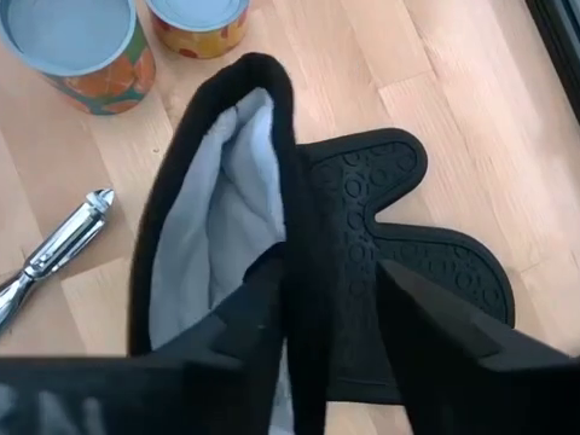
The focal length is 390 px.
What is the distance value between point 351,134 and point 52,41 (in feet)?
0.574

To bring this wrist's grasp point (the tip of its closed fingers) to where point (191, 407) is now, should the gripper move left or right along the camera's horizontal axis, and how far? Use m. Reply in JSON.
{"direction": "left", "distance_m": 0.021}

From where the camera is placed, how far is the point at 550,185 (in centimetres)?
29.3

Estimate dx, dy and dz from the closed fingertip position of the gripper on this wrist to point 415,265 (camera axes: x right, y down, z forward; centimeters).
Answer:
(6.9, 1.2, 14.2)

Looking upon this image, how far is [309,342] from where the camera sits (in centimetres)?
9.2

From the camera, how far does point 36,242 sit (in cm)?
22.8

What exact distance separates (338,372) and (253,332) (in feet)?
0.619

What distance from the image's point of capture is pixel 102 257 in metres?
0.233

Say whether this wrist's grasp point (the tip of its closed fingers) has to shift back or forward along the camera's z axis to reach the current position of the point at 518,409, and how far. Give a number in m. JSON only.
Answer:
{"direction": "back", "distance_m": 0.059}

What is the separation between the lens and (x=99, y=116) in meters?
0.241

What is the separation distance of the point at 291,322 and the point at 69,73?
167 millimetres

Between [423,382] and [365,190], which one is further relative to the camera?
[365,190]

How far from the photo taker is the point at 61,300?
0.742 feet

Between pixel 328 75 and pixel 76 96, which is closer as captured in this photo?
pixel 76 96

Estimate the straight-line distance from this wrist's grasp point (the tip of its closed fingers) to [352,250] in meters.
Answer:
0.138

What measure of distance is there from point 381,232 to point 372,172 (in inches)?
1.55

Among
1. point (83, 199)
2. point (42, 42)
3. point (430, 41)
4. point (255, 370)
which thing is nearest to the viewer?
point (255, 370)

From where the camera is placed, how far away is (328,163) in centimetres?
24.9

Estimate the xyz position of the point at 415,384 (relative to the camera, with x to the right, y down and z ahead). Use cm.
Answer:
(2.6, 3.5, 8.1)

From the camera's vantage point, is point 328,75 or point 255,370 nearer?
point 255,370

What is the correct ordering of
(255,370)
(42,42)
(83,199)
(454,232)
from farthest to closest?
(454,232)
(83,199)
(42,42)
(255,370)

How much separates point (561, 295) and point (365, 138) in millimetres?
189

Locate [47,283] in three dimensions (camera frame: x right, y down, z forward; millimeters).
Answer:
(-139, 38, 226)

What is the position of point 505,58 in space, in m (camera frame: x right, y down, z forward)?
(0.168, -0.124, 0.299)

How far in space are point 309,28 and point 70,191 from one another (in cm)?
19.0

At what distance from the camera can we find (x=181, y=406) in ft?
0.112

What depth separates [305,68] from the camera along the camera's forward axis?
26.9 cm
